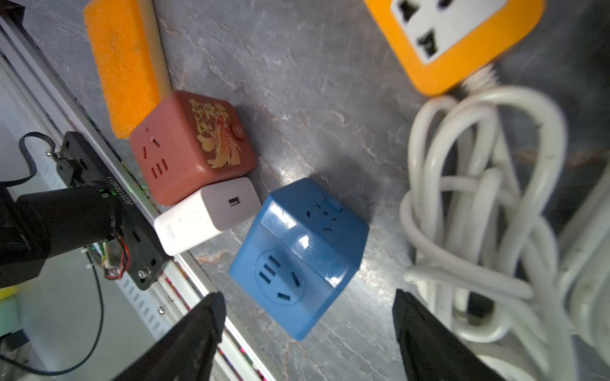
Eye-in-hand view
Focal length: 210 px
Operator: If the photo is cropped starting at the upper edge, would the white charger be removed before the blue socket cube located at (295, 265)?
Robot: yes
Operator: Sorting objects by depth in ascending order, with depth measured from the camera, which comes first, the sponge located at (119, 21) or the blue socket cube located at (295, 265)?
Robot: the blue socket cube
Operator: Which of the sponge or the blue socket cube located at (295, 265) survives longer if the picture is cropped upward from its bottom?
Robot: the sponge
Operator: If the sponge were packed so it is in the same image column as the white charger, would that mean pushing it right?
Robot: yes
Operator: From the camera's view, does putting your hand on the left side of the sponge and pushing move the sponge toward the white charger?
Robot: yes
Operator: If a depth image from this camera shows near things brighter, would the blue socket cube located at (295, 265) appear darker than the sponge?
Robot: no
